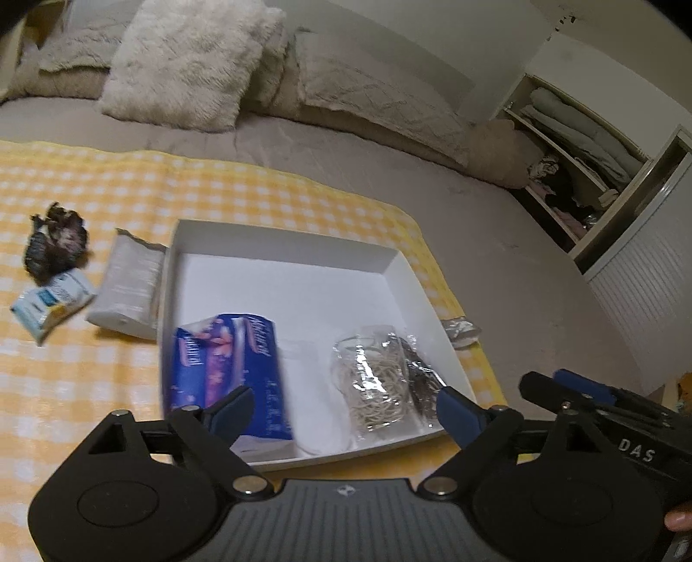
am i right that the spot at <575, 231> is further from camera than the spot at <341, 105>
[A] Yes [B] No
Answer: [A] Yes
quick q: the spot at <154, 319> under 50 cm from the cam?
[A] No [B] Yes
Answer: [B] Yes
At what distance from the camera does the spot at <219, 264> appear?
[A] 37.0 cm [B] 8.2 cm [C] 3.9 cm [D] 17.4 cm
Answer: [A] 37.0 cm
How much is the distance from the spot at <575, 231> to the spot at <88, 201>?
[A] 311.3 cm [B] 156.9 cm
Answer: [B] 156.9 cm
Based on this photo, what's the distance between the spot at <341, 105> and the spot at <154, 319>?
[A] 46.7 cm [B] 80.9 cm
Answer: [B] 80.9 cm
